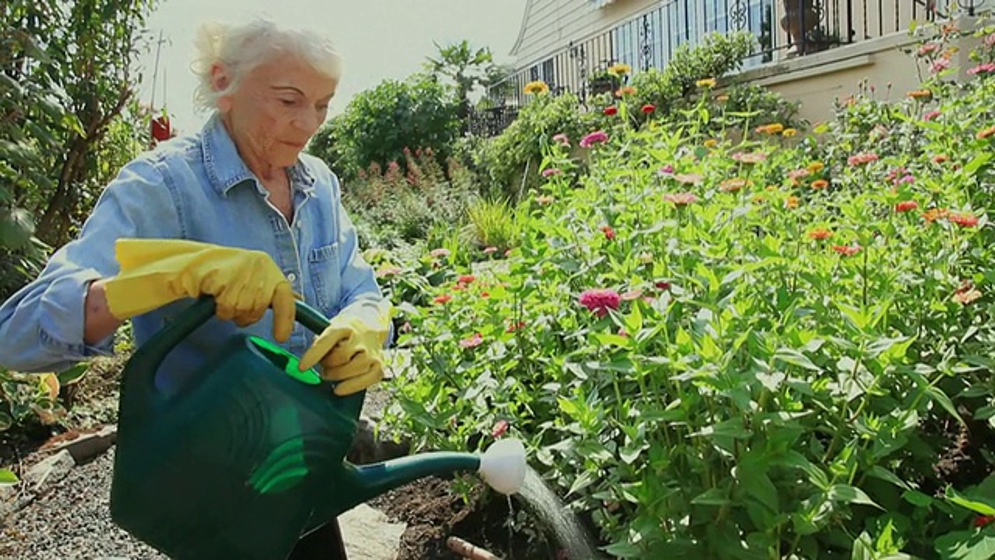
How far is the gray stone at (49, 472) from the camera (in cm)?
341.4
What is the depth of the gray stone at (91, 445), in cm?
378.3
